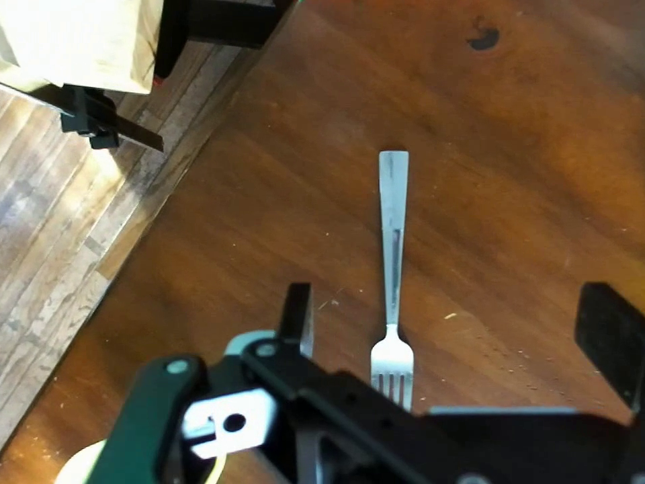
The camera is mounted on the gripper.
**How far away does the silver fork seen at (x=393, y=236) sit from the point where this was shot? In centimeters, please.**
About 31.6 cm

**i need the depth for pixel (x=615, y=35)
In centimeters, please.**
About 29.2 cm

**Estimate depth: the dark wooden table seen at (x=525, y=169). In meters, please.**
About 0.303 m

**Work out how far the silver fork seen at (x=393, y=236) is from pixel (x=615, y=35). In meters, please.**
About 0.183 m

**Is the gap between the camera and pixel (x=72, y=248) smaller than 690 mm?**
Nope

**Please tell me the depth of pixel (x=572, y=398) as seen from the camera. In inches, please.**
About 11.8 in

